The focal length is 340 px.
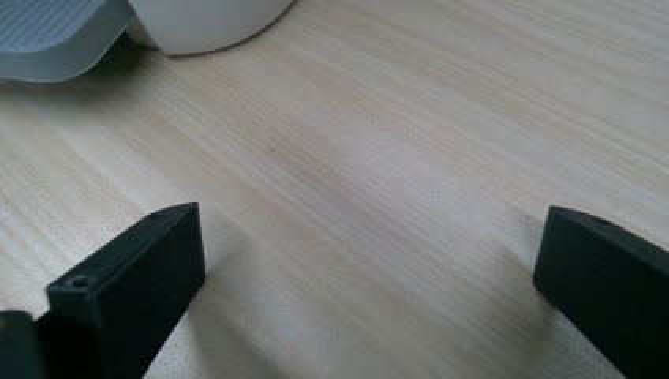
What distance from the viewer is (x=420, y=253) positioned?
0.344 ft

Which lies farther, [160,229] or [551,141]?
[551,141]

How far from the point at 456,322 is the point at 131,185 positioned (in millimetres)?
113

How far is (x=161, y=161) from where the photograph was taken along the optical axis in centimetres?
12.1

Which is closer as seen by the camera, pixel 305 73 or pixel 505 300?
pixel 505 300

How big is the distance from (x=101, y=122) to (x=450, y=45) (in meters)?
0.142

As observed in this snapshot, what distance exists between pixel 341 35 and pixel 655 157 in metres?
0.125

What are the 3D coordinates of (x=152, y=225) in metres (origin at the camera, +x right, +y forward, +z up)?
(-0.038, 0.071, -0.007)

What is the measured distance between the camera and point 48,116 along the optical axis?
0.430 ft

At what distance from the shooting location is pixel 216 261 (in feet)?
0.345

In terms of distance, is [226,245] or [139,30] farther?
[139,30]

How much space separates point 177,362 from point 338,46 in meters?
0.127

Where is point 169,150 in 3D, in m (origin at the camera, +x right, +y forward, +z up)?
(-0.059, 0.123, 0.014)

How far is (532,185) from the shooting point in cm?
11.4

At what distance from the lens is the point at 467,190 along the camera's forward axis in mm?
114

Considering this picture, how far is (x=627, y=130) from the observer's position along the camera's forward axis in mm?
123

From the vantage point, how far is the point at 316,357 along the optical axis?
0.304 ft

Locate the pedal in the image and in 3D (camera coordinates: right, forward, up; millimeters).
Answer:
(56, 37), at (-80, 98, 44)
